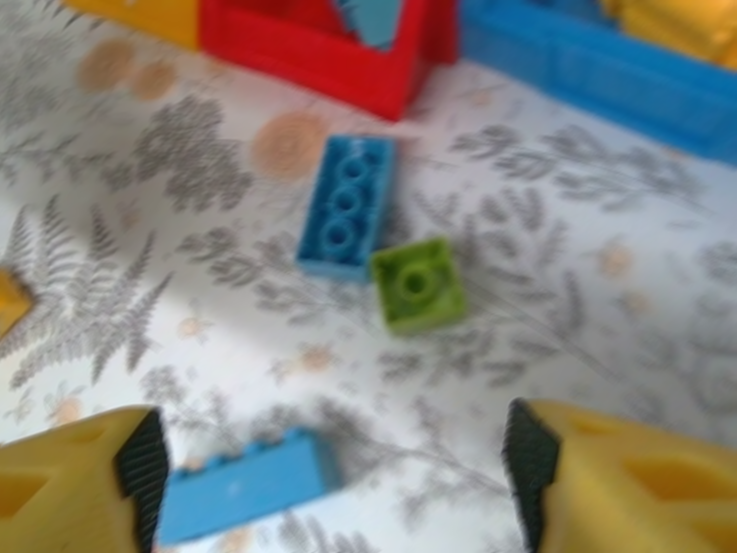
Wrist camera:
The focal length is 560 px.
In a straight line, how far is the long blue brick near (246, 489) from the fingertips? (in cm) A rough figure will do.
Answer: 12 centimetres
